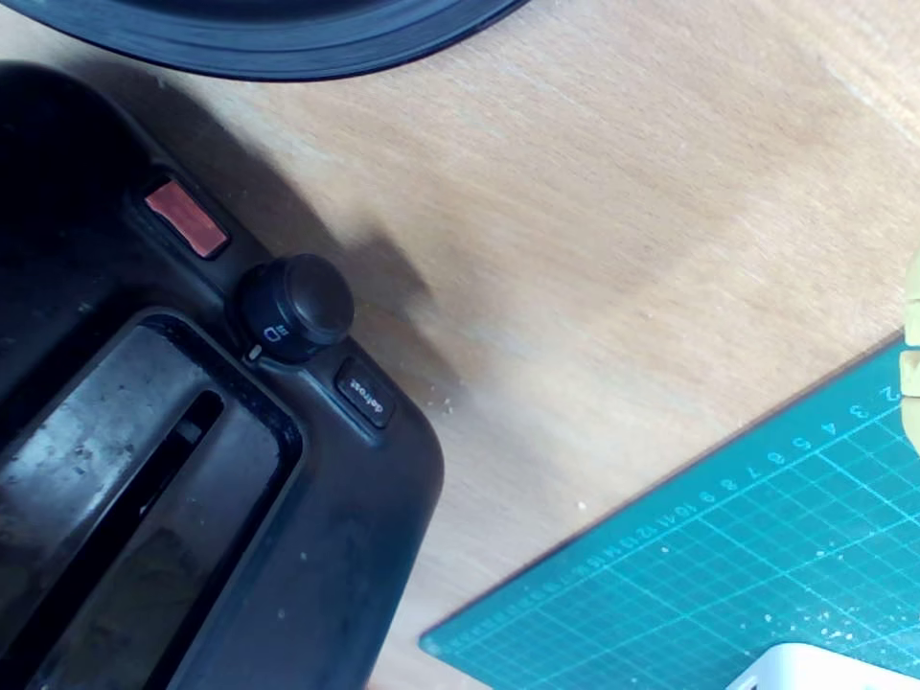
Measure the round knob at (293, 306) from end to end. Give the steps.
True size ≈ 4.0 cm
Opposite edges: (249, 333), (342, 278)
Size in the image = √((342 - 249)² + (333 - 278)²) = 108 px
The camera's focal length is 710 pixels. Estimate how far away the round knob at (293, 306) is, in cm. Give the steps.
Distance from the camera = focal length · true size / size in the image = 710 · 4.0 / 108 = 26.3 cm
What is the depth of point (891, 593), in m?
0.373
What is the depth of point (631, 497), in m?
0.382
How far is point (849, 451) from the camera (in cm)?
32.0
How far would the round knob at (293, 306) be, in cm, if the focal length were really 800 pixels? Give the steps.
Distance from the camera = focal length · true size / size in the image = 800 · 4.0 / 108 = 29.6 cm
